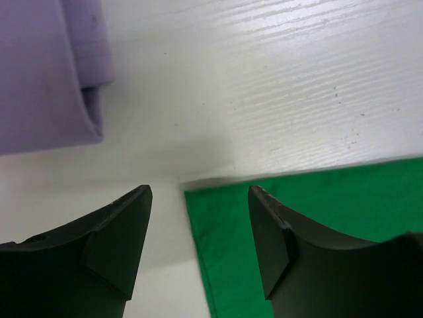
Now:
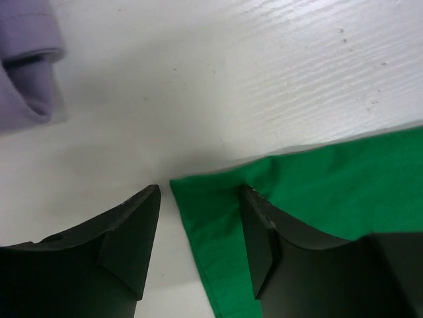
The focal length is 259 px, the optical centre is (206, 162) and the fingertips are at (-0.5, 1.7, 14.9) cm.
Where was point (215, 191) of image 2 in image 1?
[222, 202]
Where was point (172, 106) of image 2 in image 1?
[197, 133]
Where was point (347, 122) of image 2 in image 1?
[332, 156]
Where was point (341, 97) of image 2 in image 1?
[330, 136]
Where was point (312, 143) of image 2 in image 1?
[304, 169]
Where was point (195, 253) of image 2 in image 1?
[200, 253]
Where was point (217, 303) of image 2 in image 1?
[213, 299]
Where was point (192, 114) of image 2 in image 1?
[211, 141]
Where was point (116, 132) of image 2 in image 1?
[145, 151]
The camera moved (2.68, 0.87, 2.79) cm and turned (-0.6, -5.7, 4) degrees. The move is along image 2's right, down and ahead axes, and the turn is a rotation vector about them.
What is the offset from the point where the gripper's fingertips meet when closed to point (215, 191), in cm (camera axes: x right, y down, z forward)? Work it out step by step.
Same point in image 1: (222, 202)
Lens distortion: small
With the camera's turn undone = (222, 202) rotated by (0.6, 5.7, -4) degrees = (251, 198)
Shift in x = 251 − 215 = 36 px
Pixels from centre = 251 − 206 = 45 px
Depth = (focal length × move right − pixels from centre × move ahead) ÷ shift = (259 × 2.68 − 45 × 2.79) ÷ 36 = (694.12 − 125.55) ÷ 36 = 568.57 ÷ 36 = 15.8 cm
Right of the camera = (x − centre x) × depth ÷ focal length = (215 − 206) × 15.8 ÷ 259 = 0.5 cm
Down from the camera = (y − centre y) × depth ÷ focal length = (191 − 162) × 15.8 ÷ 259 = 1.8 cm
Offset = (right, down, depth) − fingertips = (0.5, 1.8, 15.8) − (-0.5, 1.7, 14.9) = (1.0, 0.1, 0.9) cm
If I closed now, would that point be between the fingertips? yes
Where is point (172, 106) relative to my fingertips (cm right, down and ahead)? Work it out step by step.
Same point in image 1: (197, 133)
Lens distortion: small
With the camera's turn undone = (197, 133) rotated by (0.6, 5.7, -4) degrees = (221, 130)
Shift in x = 221 − 172 = 49 px
Pixels from centre = 221 − 206 = 15 px
Depth = (focal length × move right − pixels from centre × move ahead) ÷ shift = (259 × 2.68 − 15 × 2.79) ÷ 49 = (694.12 − 41.85) ÷ 49 = 652.27 ÷ 49 = 13.3 cm
Right of the camera = (x − centre x) × depth ÷ focal length = (172 − 206) × 13.3 ÷ 259 = -1.7 cm
Down from the camera = (y − centre y) × depth ÷ focal length = (106 − 162) × 13.3 ÷ 259 = -2.9 cm
Offset = (right, down, depth) − fingertips = (-1.7, -2.9, 13.3) − (-0.5, 1.7, 14.9) = (-1.2, -4.6, -1.6) cm
If I closed now, would that point be between the fingertips? no
